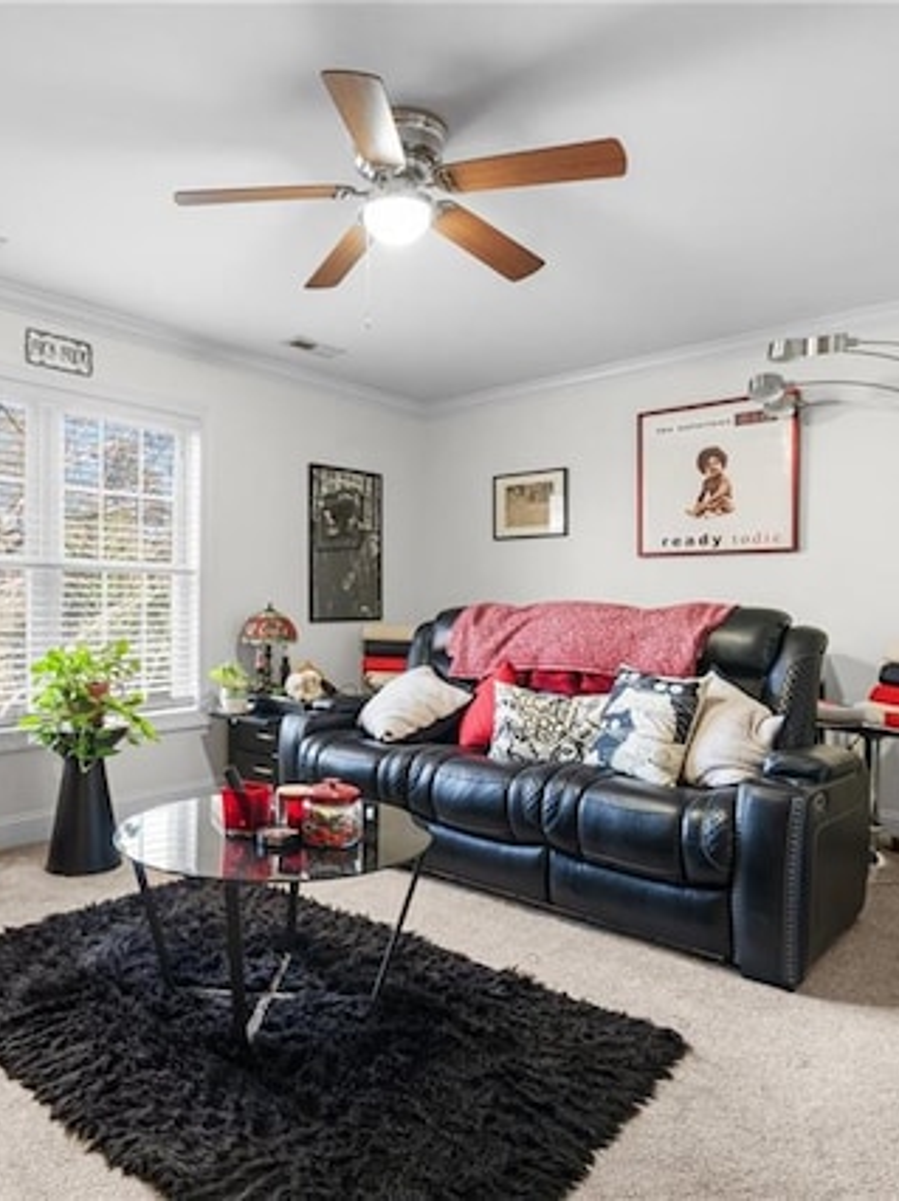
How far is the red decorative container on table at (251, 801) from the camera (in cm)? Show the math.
Edge pixels: (233, 767), (233, 833)
True span ≈ 18.6 cm
Span in pixels = 833 − 767 = 66 px
Focal length ≈ 850 px
Depth = focal length × true span / span in pixels = 850 × 18.6 / 66 = 239.5 cm
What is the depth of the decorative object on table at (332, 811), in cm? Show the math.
Edge pixels: (332, 780), (332, 850)
True span ≈ 18.9 cm
Span in pixels = 850 − 780 = 70 px
Depth = focal length × true span / span in pixels = 850 × 18.9 / 70 = 229.5 cm
